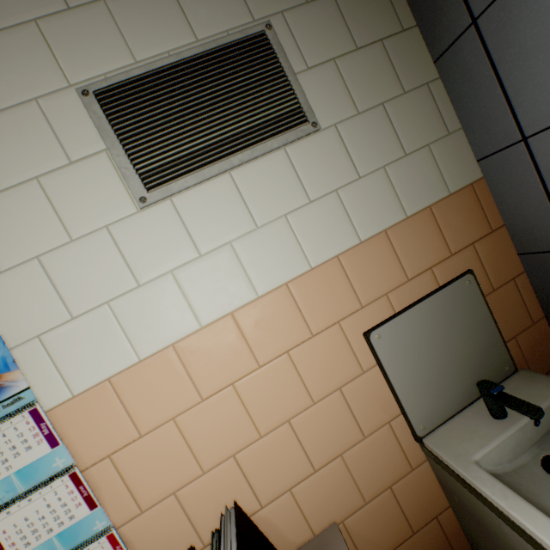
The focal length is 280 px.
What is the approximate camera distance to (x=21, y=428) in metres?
0.93

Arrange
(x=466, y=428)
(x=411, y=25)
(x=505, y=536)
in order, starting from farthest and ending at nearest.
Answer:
1. (x=411, y=25)
2. (x=466, y=428)
3. (x=505, y=536)

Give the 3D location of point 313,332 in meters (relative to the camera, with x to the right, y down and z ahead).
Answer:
(0.16, 0.24, 1.14)

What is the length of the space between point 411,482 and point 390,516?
166mm

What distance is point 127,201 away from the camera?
102 centimetres

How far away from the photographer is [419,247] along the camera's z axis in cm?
124

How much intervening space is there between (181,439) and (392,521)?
0.99 metres

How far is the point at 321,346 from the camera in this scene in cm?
115

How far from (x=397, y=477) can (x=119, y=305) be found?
137 cm

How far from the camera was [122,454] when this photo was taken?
101 cm

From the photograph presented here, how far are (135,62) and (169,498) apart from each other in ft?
5.39

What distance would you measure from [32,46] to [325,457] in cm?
191

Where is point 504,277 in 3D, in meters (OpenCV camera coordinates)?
(1.10, 0.01, 1.32)

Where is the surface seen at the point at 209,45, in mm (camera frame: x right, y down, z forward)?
(-256, -894, 1069)

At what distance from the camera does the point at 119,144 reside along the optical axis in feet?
3.31

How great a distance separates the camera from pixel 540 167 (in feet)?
3.53

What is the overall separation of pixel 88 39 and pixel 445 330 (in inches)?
72.5

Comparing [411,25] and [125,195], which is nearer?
[125,195]

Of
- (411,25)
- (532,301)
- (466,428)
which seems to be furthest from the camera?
(532,301)

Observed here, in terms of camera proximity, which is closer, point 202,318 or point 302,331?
point 202,318

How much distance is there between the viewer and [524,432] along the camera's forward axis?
104 centimetres

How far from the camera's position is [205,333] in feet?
3.50

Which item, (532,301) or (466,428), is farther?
(532,301)
